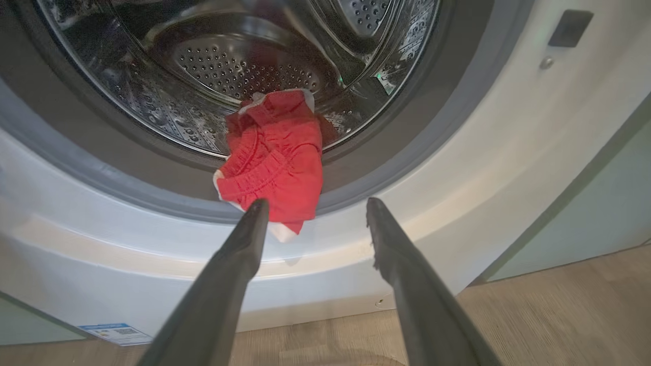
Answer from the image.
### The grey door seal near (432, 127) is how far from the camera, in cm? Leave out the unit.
18.8

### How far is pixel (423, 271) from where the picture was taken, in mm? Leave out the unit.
68

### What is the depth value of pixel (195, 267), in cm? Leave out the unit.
26.6

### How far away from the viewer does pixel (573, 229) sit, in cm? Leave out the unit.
33.9

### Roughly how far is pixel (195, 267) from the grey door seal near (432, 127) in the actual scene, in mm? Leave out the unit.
269

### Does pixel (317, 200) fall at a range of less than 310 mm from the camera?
Yes.

